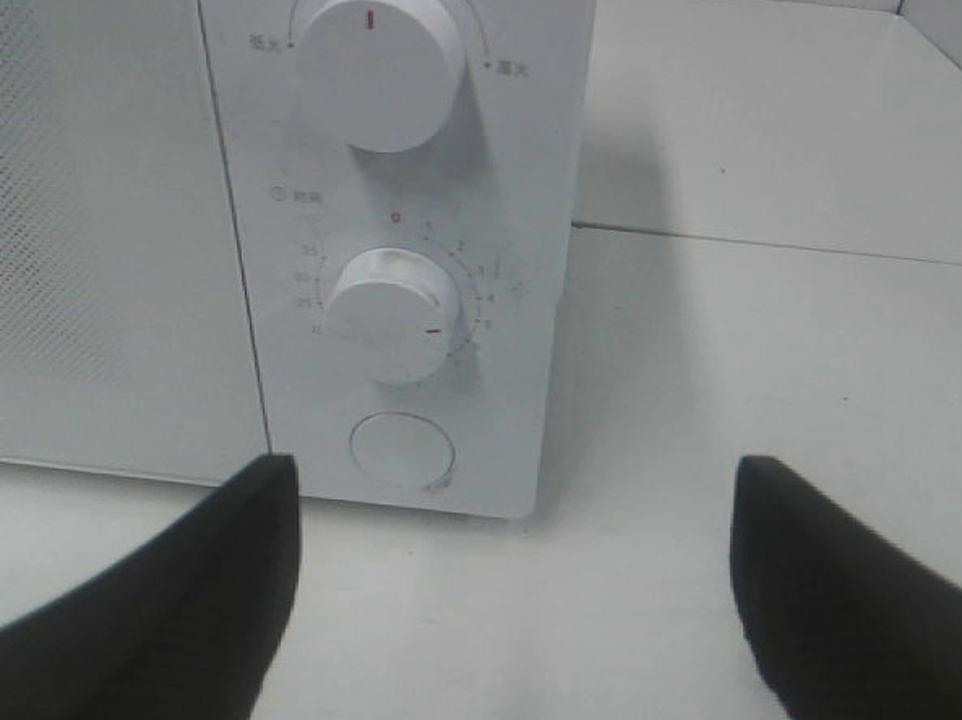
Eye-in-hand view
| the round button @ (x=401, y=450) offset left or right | left 0.038 metres |
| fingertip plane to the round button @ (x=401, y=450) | 0.141 metres |
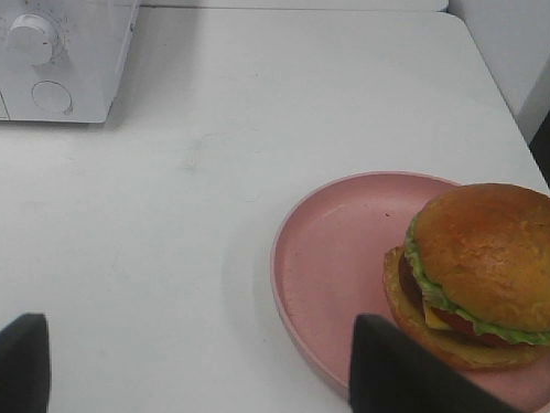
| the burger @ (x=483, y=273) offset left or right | right 0.165 metres |
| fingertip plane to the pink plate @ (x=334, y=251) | 0.291 metres |
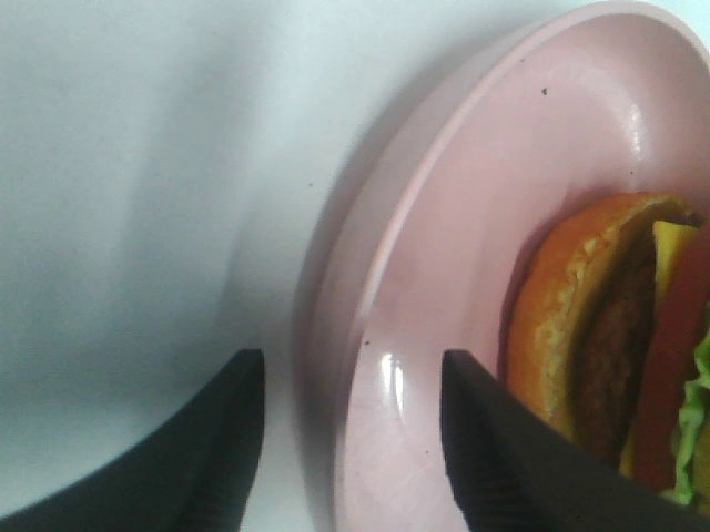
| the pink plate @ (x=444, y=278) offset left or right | right 0.028 metres |
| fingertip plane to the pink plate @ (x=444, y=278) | 0.050 metres |
